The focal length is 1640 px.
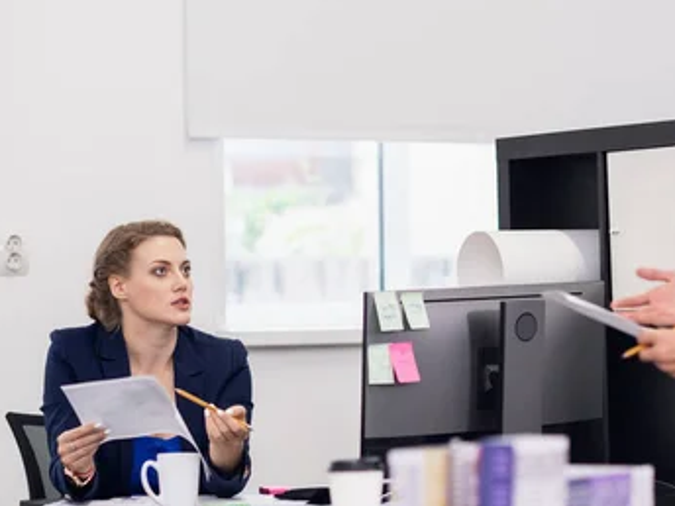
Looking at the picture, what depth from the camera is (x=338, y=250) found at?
199 inches

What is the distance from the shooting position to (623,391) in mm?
3953

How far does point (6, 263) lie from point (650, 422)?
6.12 ft

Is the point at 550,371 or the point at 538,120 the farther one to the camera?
the point at 538,120

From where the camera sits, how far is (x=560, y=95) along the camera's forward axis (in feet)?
16.9

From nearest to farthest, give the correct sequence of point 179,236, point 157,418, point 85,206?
point 157,418
point 179,236
point 85,206

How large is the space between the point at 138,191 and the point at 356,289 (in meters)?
0.76

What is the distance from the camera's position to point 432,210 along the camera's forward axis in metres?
5.16

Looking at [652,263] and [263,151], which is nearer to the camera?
[652,263]

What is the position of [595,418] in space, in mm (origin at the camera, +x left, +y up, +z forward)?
(-569, -366, 3593)

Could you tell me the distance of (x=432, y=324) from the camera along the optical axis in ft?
10.4

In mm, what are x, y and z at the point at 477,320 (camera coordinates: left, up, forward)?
(-277, -134, 3230)

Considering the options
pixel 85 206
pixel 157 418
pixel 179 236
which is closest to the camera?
pixel 157 418

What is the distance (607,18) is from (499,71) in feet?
1.41

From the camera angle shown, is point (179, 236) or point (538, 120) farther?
point (538, 120)

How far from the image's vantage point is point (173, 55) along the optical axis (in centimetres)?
477

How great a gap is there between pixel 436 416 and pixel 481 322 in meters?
0.22

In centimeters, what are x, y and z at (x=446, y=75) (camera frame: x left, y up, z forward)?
(-33, 54, 501)

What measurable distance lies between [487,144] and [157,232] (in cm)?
161

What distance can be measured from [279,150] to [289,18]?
0.41 meters

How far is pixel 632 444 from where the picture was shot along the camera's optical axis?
388 centimetres

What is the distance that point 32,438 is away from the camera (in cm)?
394

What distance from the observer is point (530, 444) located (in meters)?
1.67
